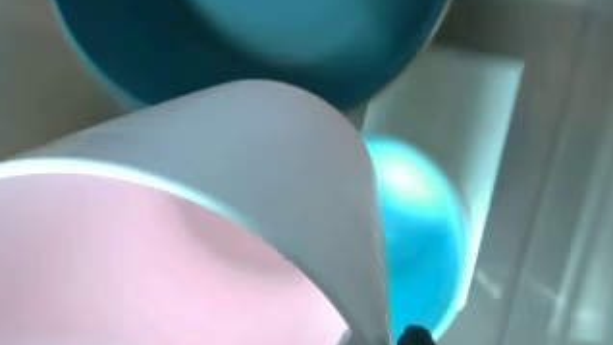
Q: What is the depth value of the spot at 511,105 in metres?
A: 0.301 m.
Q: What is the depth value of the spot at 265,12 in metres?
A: 0.307 m.
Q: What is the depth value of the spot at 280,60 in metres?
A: 0.308 m.
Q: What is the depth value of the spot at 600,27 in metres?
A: 0.291 m.
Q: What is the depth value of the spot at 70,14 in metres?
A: 0.262 m.
